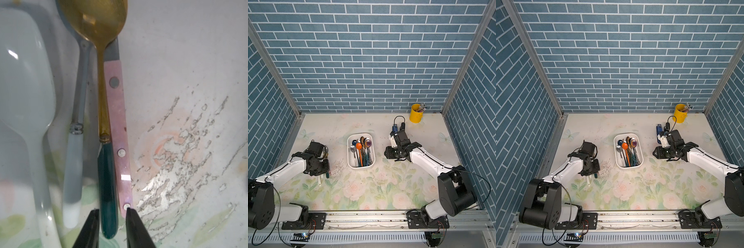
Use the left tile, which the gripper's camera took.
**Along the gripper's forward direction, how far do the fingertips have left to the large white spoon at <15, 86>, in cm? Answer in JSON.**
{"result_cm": 2.0}

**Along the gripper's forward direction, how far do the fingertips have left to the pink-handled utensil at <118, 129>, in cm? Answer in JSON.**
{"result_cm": 2.5}

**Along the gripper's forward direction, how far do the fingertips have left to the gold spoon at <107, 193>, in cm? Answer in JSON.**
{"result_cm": 1.1}

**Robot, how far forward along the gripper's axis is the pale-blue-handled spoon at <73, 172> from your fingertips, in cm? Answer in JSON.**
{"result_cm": 1.3}

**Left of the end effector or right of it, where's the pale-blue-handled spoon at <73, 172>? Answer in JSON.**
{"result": "left"}

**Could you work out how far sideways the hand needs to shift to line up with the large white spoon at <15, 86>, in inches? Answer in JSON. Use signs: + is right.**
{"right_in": -2.2}

